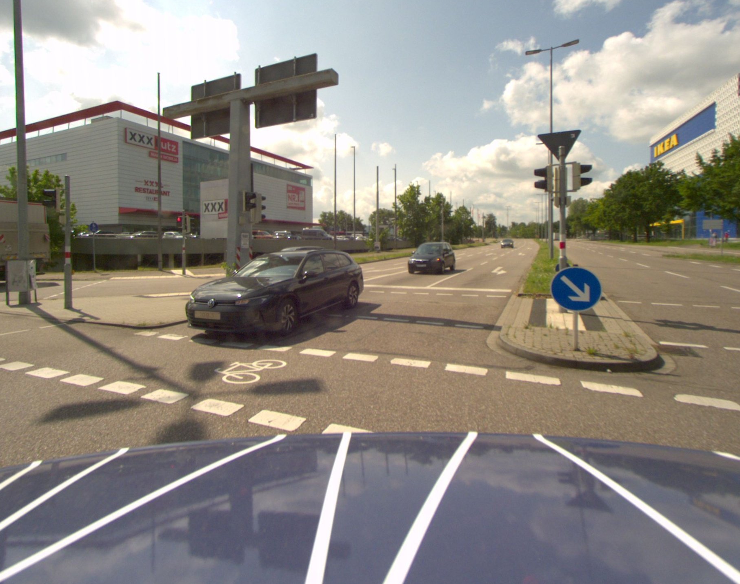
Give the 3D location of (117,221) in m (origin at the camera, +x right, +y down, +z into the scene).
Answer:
(-50.76, -14.13, 70.33)

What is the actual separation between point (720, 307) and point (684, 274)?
1294 cm

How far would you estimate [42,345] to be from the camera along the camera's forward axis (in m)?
6.61

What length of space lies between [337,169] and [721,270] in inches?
1098

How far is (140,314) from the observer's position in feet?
30.4

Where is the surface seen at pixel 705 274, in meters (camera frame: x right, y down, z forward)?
(18.10, -1.06, 21.36)

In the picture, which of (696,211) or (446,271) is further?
(696,211)

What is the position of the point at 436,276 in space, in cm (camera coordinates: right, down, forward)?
(310, -82, 1797)

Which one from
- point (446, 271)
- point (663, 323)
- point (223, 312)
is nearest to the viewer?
point (223, 312)

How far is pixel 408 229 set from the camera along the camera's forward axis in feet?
192

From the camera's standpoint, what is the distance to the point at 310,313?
725 centimetres

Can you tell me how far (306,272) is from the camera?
7.84 m

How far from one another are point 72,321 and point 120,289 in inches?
274

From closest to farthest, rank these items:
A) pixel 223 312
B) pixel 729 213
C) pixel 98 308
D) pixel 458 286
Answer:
pixel 223 312 → pixel 98 308 → pixel 458 286 → pixel 729 213

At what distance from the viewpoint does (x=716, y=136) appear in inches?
3177

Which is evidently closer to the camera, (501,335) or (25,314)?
(501,335)

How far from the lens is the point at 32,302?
10.5 meters

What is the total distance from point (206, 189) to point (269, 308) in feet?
78.8

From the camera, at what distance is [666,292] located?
14.1 m

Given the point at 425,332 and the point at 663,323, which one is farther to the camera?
the point at 663,323

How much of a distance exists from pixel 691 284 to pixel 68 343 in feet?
70.4

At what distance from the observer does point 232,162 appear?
981cm

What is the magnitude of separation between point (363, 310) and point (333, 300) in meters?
1.72
